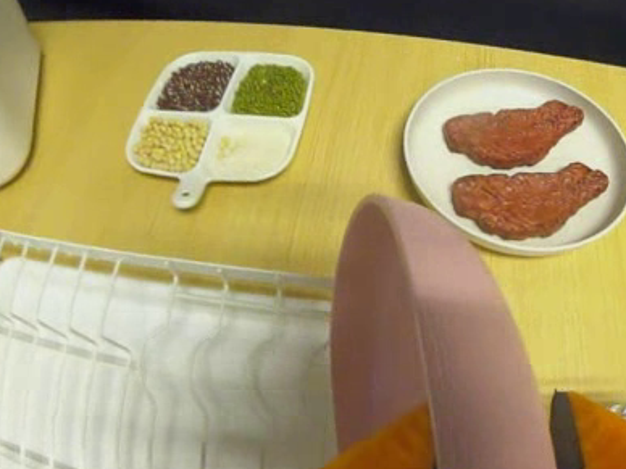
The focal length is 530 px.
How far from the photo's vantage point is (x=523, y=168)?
1.311 ft

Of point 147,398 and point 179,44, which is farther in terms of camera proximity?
point 179,44

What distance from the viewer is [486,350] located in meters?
0.11

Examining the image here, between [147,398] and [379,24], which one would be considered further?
[379,24]

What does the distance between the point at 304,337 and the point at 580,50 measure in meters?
0.52

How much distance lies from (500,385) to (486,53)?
1.552 feet

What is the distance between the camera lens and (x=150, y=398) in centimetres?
33.3

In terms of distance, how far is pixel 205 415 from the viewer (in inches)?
12.73

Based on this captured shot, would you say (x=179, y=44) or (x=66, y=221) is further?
(x=179, y=44)

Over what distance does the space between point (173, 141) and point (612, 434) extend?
16.07 inches

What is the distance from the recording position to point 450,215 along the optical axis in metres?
0.38

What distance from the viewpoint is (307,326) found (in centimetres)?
34.5

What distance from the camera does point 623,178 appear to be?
37.0 cm

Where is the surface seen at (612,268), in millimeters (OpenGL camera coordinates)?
(223, -33, -354)

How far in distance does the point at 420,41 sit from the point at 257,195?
0.831ft

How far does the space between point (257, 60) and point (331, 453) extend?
15.06 inches

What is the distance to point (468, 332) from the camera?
111 millimetres

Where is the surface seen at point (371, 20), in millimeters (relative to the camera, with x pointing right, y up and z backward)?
(53, 281, -565)

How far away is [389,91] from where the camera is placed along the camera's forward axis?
0.46 m

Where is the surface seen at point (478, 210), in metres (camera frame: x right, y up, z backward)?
(0.119, 0.020, -0.369)

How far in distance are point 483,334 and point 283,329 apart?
9.68 inches

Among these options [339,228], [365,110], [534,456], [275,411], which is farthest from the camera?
[365,110]

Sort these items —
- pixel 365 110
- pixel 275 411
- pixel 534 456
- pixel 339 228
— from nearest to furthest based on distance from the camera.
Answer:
1. pixel 534 456
2. pixel 275 411
3. pixel 339 228
4. pixel 365 110
